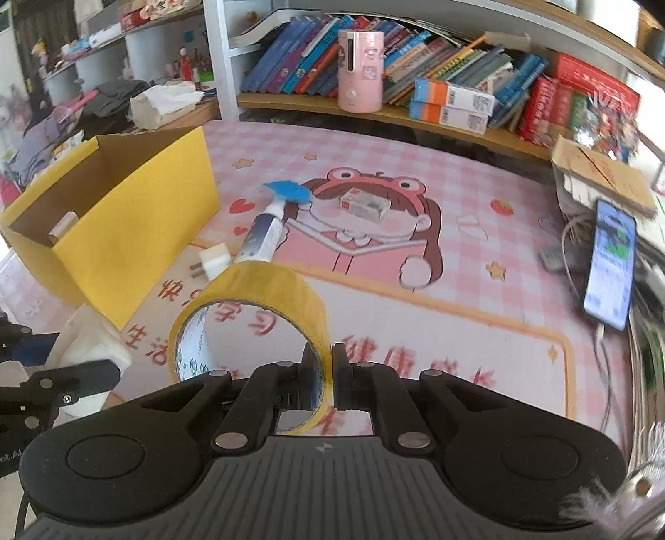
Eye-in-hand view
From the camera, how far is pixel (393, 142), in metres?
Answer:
0.521
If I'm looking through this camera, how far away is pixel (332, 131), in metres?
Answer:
0.556
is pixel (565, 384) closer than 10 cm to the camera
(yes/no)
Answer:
No
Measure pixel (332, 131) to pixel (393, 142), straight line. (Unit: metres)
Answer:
0.121
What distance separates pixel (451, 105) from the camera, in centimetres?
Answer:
45.5
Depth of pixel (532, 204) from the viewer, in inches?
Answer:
15.6
